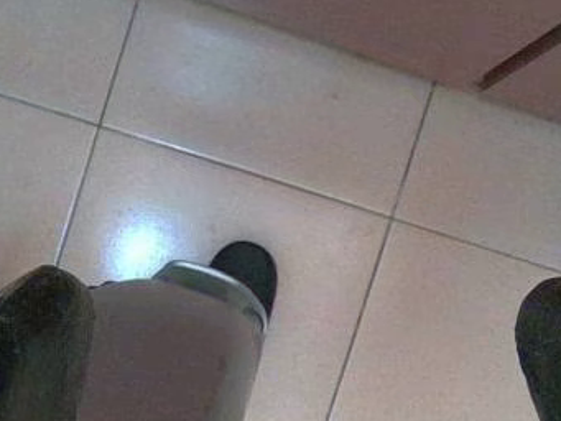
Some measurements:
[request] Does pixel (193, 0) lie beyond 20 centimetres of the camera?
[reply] Yes
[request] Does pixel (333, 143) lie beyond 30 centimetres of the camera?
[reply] Yes
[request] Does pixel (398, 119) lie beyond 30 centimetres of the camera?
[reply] Yes
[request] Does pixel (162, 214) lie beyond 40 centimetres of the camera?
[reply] Yes
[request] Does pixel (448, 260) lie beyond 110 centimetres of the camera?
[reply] No
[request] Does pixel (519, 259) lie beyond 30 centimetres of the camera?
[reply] Yes
